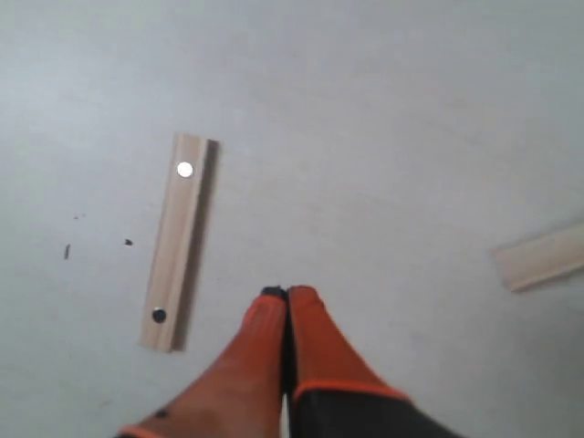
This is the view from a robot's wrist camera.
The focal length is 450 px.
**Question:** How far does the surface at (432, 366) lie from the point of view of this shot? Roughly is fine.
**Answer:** 21 cm.

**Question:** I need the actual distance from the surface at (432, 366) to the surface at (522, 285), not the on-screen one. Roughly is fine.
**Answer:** 5 cm.

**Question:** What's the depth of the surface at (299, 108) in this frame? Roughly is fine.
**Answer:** 22 cm.

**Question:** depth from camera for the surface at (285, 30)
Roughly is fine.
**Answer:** 22 cm.

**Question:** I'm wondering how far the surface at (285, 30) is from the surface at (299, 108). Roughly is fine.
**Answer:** 4 cm.

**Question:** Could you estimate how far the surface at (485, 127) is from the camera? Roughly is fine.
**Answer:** 20 cm.

